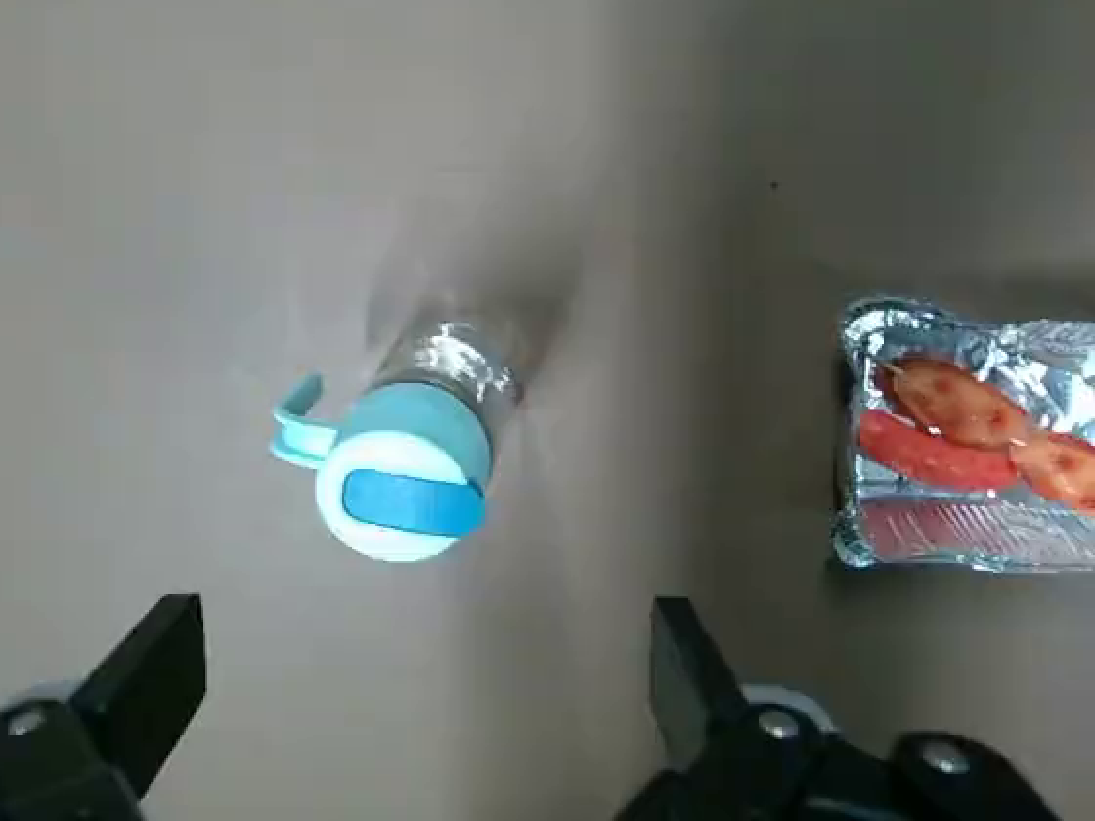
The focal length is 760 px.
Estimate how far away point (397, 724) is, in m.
0.531
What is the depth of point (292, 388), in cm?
48.6
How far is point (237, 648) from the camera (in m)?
0.528
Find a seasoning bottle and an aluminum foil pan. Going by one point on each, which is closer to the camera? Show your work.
Seasoning bottle: at (413, 462), depth ≈ 28.3 cm
Aluminum foil pan: at (968, 462), depth ≈ 45.7 cm
Comparison: 28.3 < 45.7
Closer: seasoning bottle
